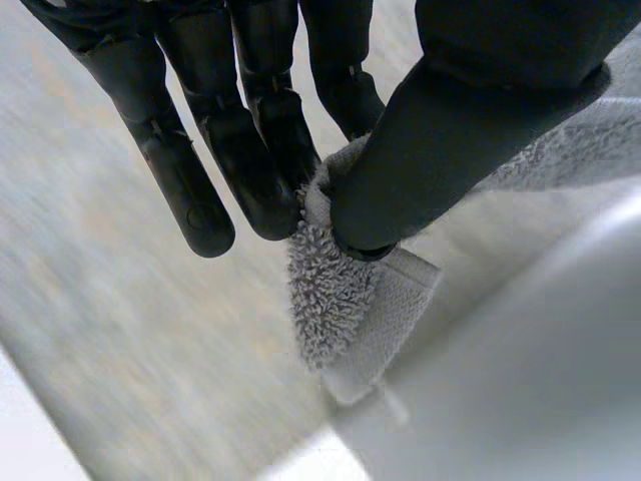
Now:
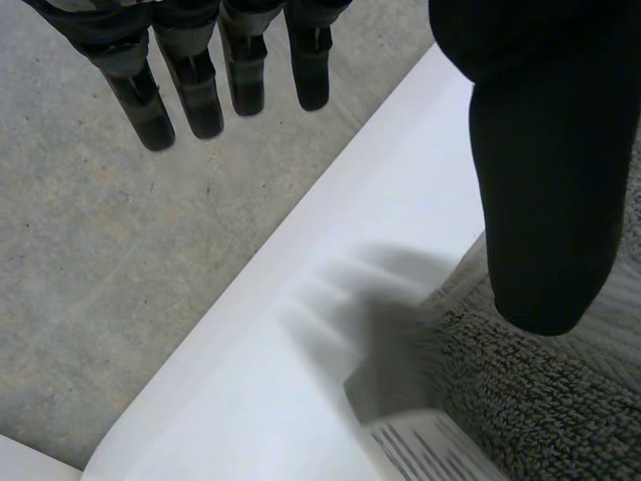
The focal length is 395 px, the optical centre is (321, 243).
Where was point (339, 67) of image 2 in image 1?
[476, 253]
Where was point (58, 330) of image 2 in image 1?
[185, 426]
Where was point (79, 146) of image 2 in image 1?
[253, 278]
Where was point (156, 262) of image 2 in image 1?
[281, 388]
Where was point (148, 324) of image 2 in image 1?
[256, 443]
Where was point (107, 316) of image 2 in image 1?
[226, 425]
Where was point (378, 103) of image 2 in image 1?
[506, 290]
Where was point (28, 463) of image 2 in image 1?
out of view
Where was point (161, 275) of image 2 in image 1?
[281, 401]
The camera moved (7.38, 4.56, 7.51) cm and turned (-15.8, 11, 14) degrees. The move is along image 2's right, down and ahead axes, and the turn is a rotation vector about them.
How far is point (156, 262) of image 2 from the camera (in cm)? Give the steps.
Match in image 1: (281, 388)
Lens distortion: small
Without the rotation = (281, 388) rotated by (15.8, -11, -14) degrees = (230, 290)
Shift in x = 230 - 156 = 74 px
Pixels from centre = 230 - 321 = -91 px
Depth = (focal length * move right - pixels from centre * move ahead) / shift = (395 * 7.38 - (-91) * 7.51) / 74 = (2915.1 - (-683.41)) / 74 = 3598.51 / 74 = 48.6 cm
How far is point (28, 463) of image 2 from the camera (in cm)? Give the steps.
Match in image 1: out of view, so can't triangulate
Depth by eye ≈ 42.5 cm
